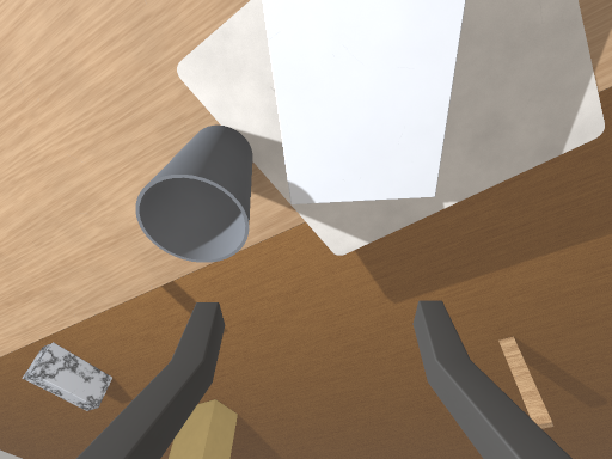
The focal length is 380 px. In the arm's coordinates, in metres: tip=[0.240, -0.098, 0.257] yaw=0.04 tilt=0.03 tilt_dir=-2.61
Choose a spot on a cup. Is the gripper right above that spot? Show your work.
Cup: at (199, 206)
Spot straight below the gripper: (321, 86)
Gap right in the image ~ -0.121 m
Gap up in the image ~ -0.124 m
Image right, in the arm's axes = (cos(yaw), sin(yaw)) = (cos(0.04), sin(0.04)) = (0.999, 0.040)
Image up, in the arm's axes = (-sin(yaw), cos(yaw)) = (-0.040, 0.999)
Move = gap right * image right + gap up * image up = -0.121 * (0.999, 0.040) + (-0.124) * (-0.040, 0.999) = (-0.116, -0.129) m
Target = tip + move = (0.240, -0.098) + (-0.116, -0.129) = (0.124, -0.227) m
Length of the move = sqrt((-0.116)**2 + (-0.129)**2) = 0.173 m
Lined up (within 0.02 m)? 0.173 >= 0.02, so no
